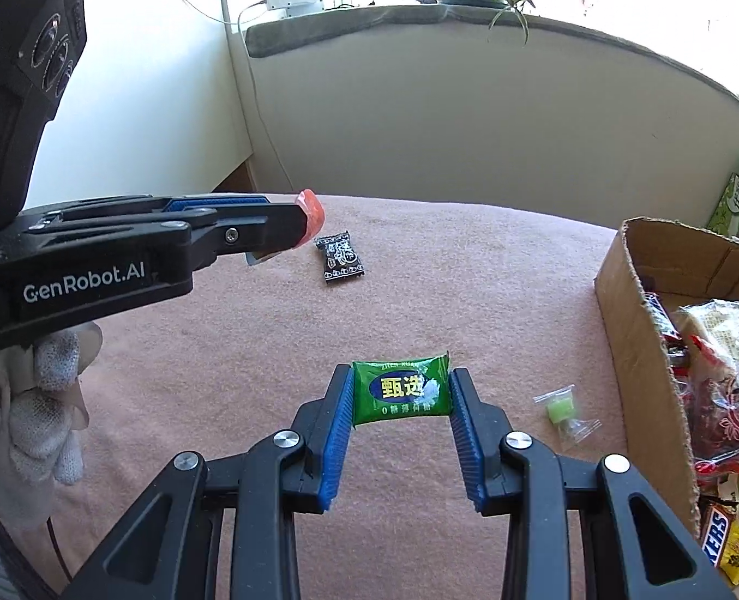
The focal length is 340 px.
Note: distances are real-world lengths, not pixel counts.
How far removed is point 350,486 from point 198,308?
17.4 cm

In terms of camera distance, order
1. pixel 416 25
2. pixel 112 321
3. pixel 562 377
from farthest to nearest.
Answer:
pixel 416 25 → pixel 112 321 → pixel 562 377

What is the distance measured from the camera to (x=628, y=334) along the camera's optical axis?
0.468 ft

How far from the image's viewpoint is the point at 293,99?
0.60 m

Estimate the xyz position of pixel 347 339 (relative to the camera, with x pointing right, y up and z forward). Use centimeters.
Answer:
(-1.4, -2.4, 20.7)

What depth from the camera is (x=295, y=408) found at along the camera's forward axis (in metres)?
0.18

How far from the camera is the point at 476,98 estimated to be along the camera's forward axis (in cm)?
51.7

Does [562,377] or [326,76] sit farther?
[326,76]

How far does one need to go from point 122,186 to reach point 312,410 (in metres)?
0.55

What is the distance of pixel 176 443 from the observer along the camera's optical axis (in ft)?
0.54

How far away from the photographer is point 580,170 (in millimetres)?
556

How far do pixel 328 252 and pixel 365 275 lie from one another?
0.108 feet

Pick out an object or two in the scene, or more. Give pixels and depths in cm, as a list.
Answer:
- green sweet [562, 410]: 14.6 cm
- green candy packet [401, 389]: 11.1 cm
- pink cloth [232, 361]: 20.4 cm
- black candy packet [341, 255]: 24.5 cm
- open cardboard box [636, 328]: 13.2 cm

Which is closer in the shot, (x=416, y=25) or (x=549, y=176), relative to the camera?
(x=416, y=25)

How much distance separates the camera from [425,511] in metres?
0.13

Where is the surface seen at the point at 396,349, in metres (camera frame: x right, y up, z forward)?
(0.016, -0.029, 0.198)

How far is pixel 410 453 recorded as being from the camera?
15.6cm

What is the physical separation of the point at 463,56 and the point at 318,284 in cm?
51.5
